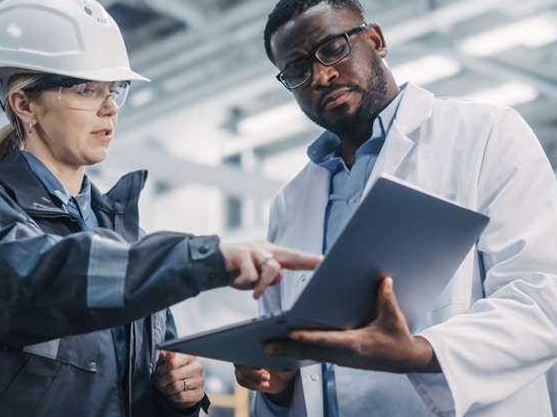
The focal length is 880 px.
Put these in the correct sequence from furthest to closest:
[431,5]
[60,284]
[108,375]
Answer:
1. [431,5]
2. [108,375]
3. [60,284]

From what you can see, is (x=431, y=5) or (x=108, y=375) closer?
(x=108, y=375)

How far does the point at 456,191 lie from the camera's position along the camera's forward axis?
5.87 feet

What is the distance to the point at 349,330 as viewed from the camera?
1.45m

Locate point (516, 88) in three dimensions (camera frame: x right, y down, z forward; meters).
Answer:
(2.34, -1.19, 8.78)

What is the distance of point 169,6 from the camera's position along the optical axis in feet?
19.5

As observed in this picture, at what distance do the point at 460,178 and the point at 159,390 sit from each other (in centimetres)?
74

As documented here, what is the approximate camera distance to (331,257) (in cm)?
129

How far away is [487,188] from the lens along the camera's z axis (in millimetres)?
1753

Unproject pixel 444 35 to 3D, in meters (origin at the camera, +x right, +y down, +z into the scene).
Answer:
(1.26, -1.31, 6.74)

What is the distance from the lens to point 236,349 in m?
1.53

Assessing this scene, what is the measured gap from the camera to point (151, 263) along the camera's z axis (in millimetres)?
1345

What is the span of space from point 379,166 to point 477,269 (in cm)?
30

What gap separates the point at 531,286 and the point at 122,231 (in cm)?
80

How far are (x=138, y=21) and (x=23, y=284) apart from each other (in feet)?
19.4

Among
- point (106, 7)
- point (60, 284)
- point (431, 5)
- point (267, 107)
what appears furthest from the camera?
point (267, 107)

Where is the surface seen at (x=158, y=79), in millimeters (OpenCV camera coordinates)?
(-920, -989, 6744)

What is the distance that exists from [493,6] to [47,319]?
14.0 ft

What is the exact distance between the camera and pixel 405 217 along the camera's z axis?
136 centimetres

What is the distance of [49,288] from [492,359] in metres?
0.77

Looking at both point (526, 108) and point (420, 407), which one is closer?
point (420, 407)

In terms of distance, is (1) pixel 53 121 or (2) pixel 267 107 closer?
(1) pixel 53 121

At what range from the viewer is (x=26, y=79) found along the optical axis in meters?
1.75
